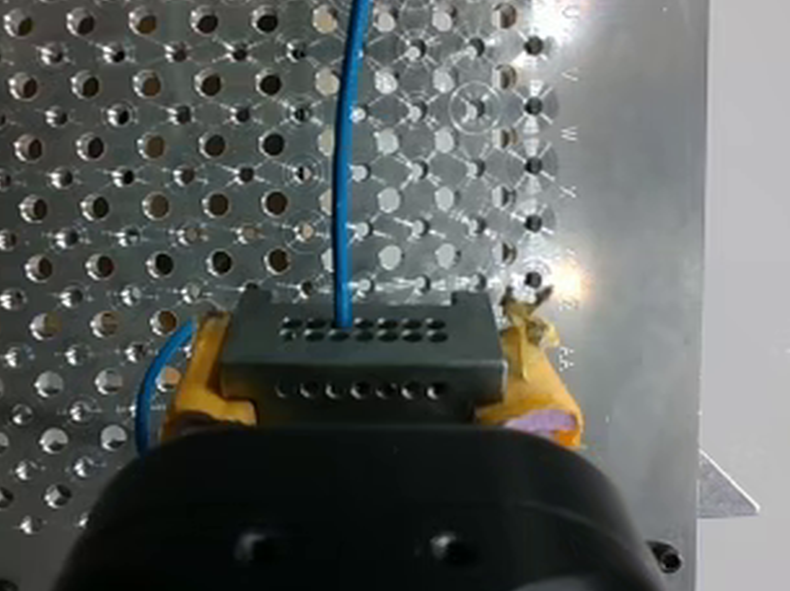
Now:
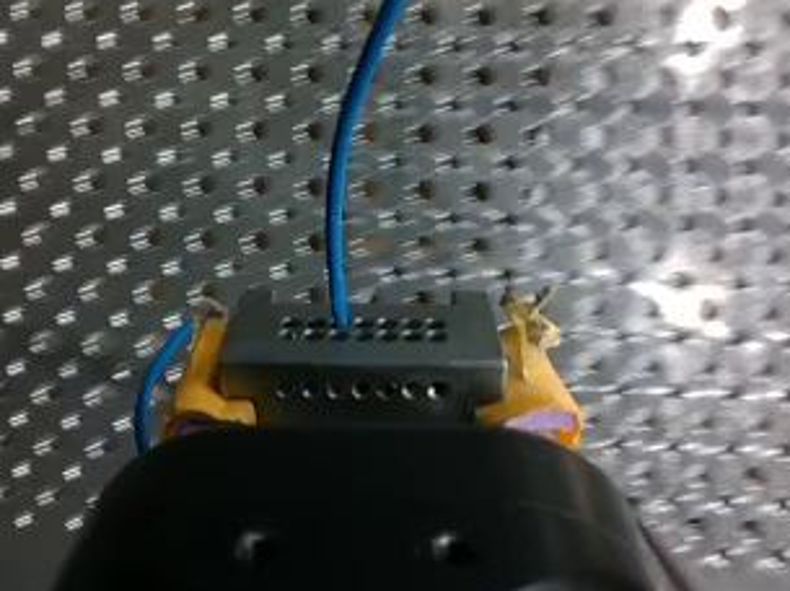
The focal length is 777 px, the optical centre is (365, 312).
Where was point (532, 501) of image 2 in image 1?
on the gripper
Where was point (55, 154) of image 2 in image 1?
out of view
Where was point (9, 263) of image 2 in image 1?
out of view
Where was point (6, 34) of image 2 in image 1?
out of view
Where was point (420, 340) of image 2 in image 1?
on the gripper
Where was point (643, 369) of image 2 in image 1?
hidden
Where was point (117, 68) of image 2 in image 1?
out of view
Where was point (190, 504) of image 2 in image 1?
on the gripper
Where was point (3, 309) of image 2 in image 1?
out of view
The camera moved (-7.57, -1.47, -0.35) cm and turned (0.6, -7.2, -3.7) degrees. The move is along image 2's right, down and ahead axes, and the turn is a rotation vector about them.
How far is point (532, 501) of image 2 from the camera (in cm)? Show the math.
In image 1: it moves with the camera, so can't triangulate
Depth by eye ~ 8.1 cm
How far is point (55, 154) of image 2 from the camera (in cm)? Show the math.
In image 1: out of view, so can't triangulate
Depth by eye ~ 29.9 cm
